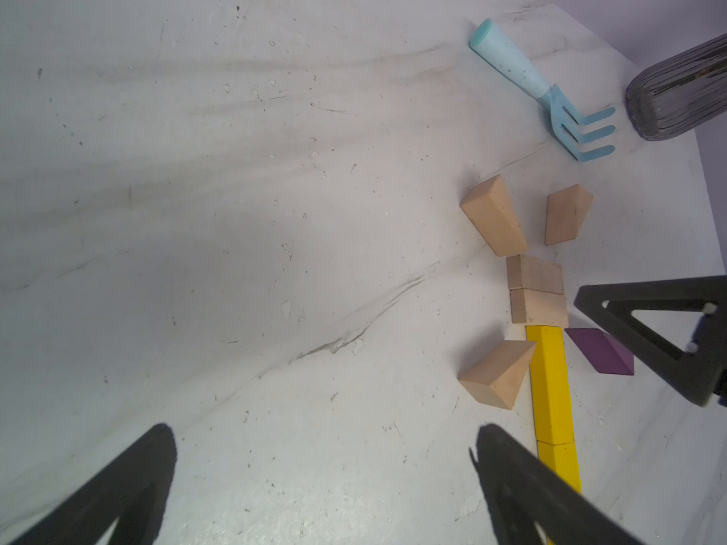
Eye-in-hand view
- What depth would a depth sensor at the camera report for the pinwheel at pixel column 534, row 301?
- Looks like 29.6 cm.
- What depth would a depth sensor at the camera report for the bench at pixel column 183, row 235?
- Looks like 16.7 cm.
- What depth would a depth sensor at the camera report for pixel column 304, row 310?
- Looks like 19.8 cm.
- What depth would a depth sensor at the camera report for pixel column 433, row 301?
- Looks like 25.5 cm.
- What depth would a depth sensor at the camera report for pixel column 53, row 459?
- Looks like 12.5 cm.
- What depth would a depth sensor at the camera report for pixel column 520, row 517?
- Looks like 8.7 cm.
